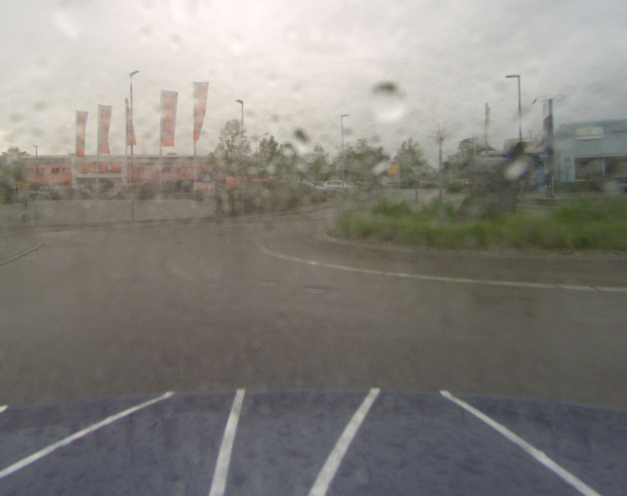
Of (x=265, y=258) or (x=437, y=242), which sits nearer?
(x=437, y=242)

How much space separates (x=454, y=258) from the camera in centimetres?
895

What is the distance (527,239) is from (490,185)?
3.92m

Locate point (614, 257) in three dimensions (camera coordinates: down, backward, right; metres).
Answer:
(0.08, -8.64, 5.42)

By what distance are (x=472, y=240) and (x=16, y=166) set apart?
48.4 metres

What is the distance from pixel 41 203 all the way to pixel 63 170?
3925cm

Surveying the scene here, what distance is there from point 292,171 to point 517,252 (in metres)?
53.7

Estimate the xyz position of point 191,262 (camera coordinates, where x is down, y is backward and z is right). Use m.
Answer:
(0.38, -9.52, -3.06)

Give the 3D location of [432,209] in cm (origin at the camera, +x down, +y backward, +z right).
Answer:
(-150, -1547, 414)

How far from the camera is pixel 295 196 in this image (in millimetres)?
30670

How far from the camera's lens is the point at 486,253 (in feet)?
29.5

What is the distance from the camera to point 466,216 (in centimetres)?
1253

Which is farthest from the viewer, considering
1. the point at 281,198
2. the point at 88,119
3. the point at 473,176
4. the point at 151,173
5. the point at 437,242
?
the point at 151,173

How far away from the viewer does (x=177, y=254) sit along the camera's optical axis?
35.1 ft

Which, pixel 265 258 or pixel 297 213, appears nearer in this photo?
pixel 265 258

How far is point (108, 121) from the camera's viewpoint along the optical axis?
105ft

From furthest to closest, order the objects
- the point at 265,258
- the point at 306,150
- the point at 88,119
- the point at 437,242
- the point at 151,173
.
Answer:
the point at 151,173
the point at 306,150
the point at 88,119
the point at 265,258
the point at 437,242

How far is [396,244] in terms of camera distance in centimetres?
1094

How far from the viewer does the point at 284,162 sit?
6204cm

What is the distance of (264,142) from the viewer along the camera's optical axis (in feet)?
199

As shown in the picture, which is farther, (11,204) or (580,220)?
(11,204)

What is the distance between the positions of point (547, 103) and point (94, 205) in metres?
34.8

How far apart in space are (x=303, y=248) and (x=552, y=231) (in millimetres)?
5676
